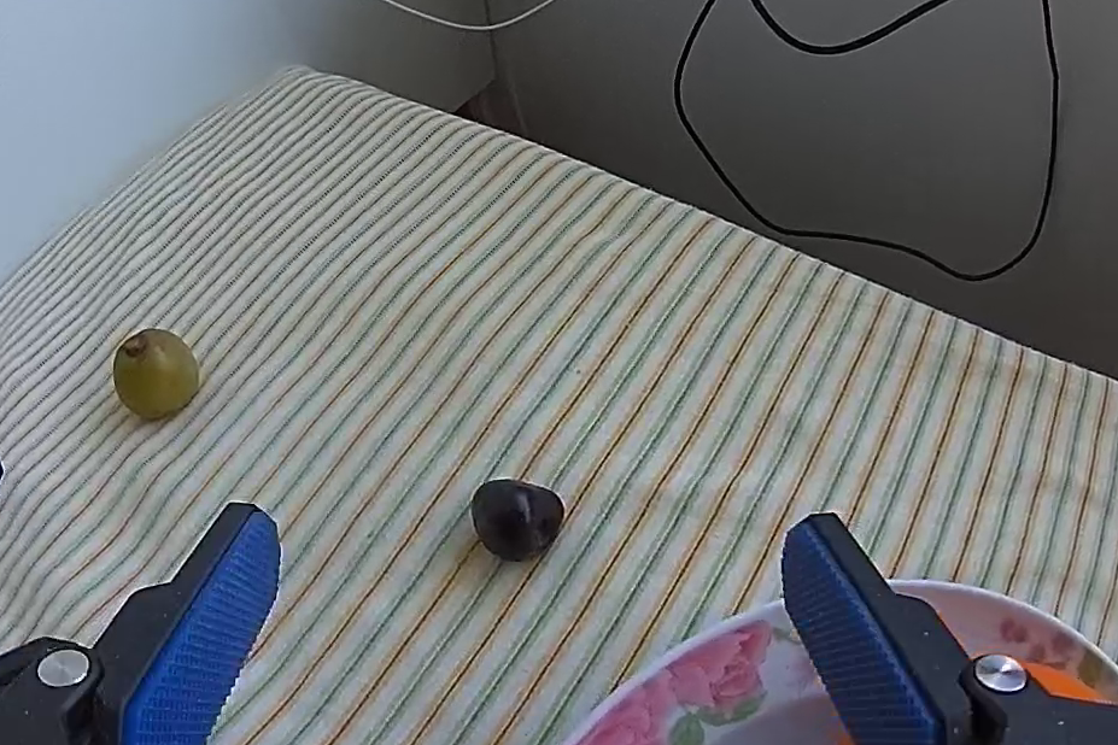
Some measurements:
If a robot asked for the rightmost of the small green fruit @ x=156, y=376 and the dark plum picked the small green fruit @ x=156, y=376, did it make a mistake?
yes
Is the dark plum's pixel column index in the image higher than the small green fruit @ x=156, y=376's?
yes
